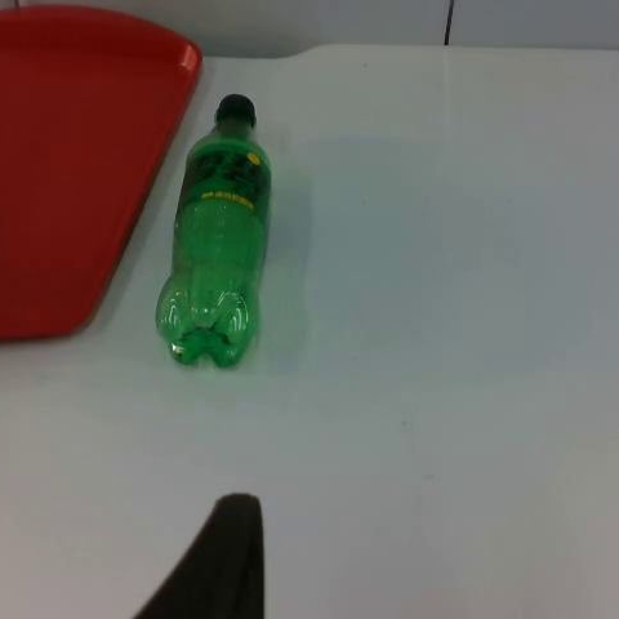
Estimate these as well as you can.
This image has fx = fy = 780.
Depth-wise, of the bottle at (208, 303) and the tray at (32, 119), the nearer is the bottle.
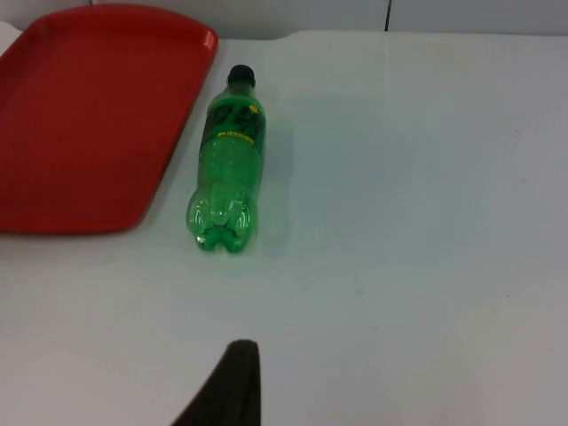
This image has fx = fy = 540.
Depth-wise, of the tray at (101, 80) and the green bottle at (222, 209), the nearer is the green bottle.
